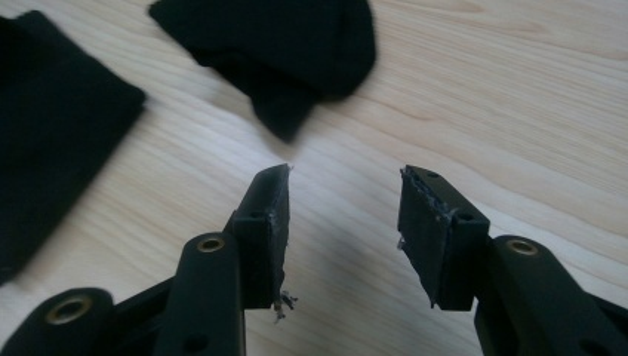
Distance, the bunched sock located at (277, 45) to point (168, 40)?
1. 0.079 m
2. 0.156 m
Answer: 1
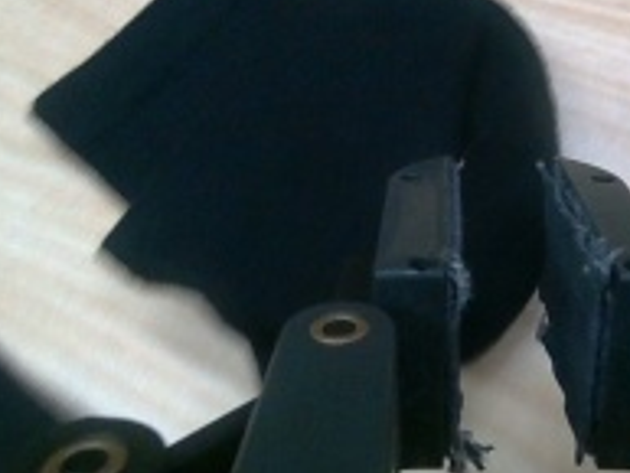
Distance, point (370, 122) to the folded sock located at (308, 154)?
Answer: 0.017 m
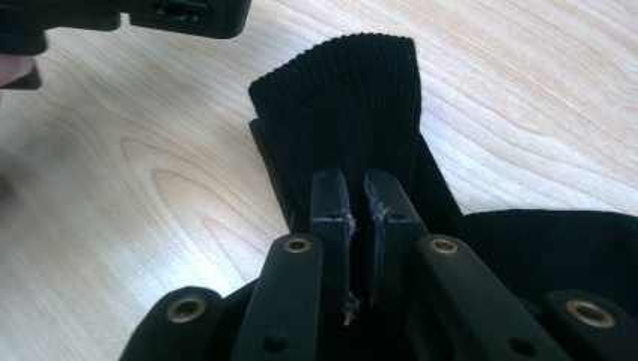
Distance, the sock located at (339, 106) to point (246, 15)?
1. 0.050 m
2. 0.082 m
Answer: 1
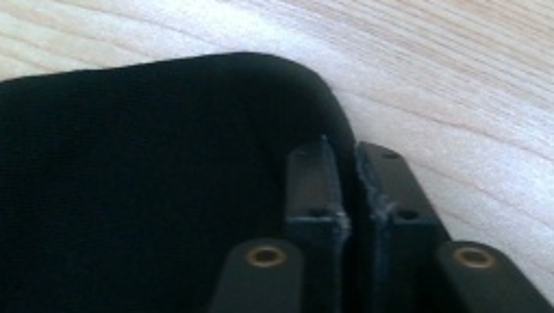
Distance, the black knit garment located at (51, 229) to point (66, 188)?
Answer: 0.009 m
